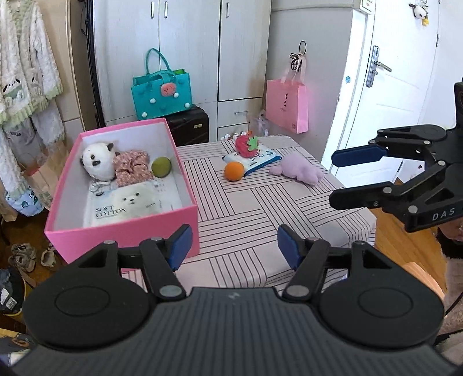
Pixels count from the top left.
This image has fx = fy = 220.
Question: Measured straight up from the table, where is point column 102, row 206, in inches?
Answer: 0.9

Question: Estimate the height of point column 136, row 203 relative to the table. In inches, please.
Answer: 1.0

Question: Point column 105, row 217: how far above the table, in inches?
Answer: 0.8

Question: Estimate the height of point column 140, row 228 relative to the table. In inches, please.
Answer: 3.7

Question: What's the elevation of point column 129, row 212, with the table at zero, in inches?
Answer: 0.8

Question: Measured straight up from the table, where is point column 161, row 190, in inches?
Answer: 0.0

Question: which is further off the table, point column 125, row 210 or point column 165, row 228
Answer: point column 165, row 228

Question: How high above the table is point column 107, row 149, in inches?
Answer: 3.2

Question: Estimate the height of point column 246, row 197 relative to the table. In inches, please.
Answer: 0.0

